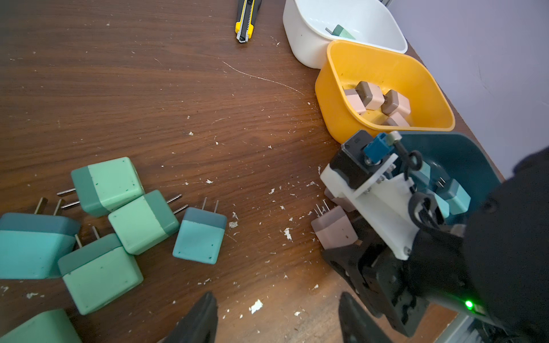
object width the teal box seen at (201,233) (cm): 4.1
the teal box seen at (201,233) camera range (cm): 18.8
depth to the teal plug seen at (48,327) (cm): 13.6
